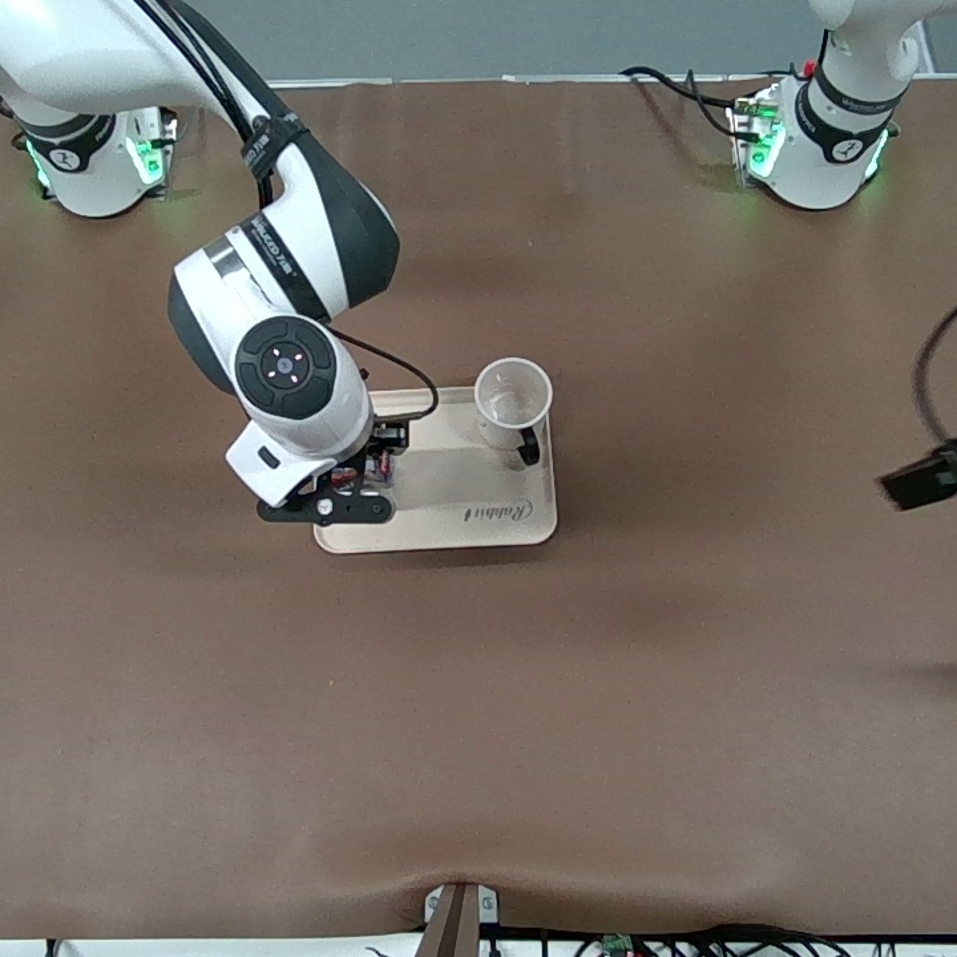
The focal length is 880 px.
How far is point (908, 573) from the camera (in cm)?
107.6
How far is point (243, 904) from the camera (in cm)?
96.1
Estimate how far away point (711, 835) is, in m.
0.97
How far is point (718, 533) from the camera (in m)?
1.10
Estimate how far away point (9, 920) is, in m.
0.96
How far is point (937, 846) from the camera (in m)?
0.97
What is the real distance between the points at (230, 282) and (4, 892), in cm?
77.3
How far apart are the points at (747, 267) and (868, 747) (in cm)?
65.0
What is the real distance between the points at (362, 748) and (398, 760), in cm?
4.4
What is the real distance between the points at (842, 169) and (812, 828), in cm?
85.1
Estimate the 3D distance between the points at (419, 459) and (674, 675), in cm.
41.3
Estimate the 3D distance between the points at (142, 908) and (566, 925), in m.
0.46
